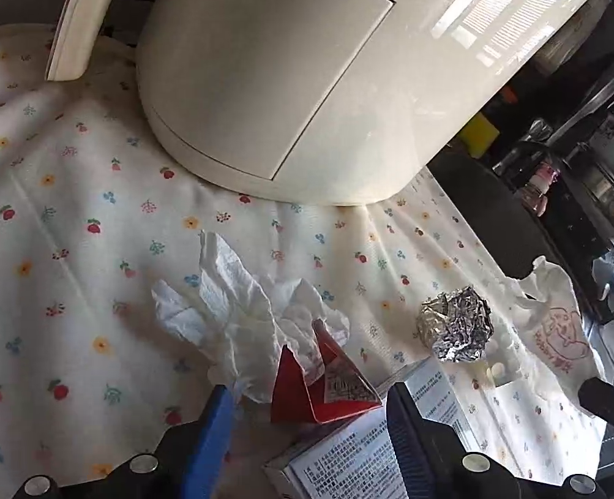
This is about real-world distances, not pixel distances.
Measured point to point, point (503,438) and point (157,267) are 24 centimeters apart.
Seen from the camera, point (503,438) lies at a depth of 21 centimeters.
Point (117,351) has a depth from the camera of 13 centimeters.
